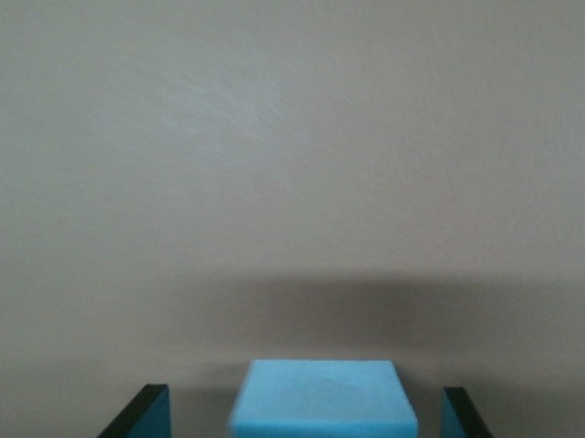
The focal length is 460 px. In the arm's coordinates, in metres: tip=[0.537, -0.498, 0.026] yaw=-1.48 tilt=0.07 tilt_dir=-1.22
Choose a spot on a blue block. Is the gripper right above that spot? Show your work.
Blue block: pixel (323, 431)
Going straight down, the gripper lands at: (307, 396)
Error right in the image ≈ 0.004 m
Error up in the image ≈ 0.004 m
Image right, in the arm's axes = (cos(yaw), sin(yaw)) = (cos(-1.48), sin(-1.48)) = (0.091, -0.996)
Image up, in the arm's axes = (-sin(yaw), cos(yaw)) = (0.996, 0.091)
Move = error right × image right + error up × image up = 0.004 × (0.091, -0.996) + 0.004 × (0.996, 0.091) = (0.004, -0.004) m
Target = tip + move = (0.537, -0.498) + (0.004, -0.004) = (0.541, -0.502) m
Distance to move = √(0.004² + (-0.004)²) = 0.006 m
Lined up (within 0.02 m)? 0.006 < 0.02, so yes
